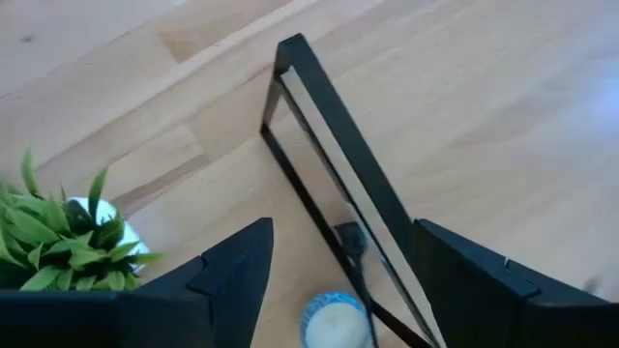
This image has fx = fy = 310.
Input: What's the lateral misalignment of the potted plant @ [58, 232] relative to the jaws (inches)?
Output: Left 5.8 inches
Input: Let me know the depth of the potted plant @ [58, 232]. Use inches.
Output: 6.6 inches
